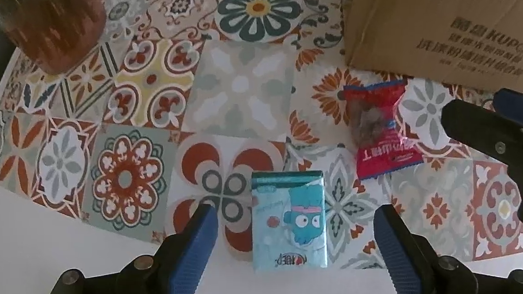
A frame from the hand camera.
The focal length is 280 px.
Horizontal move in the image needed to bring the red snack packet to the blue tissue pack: left.
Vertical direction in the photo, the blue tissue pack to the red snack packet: up.
